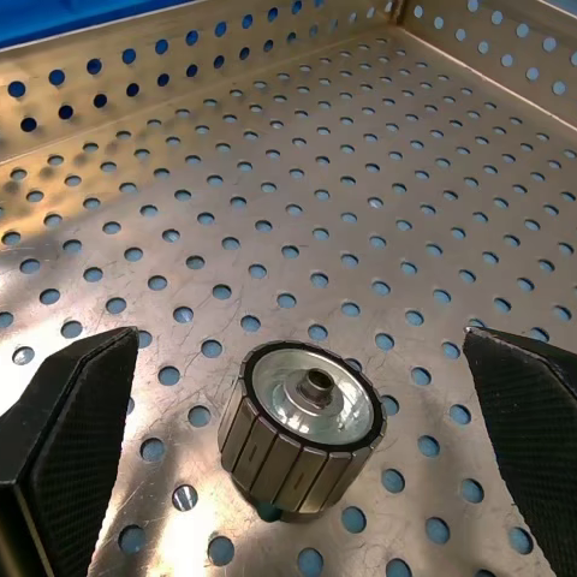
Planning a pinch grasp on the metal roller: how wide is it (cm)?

3.4 cm

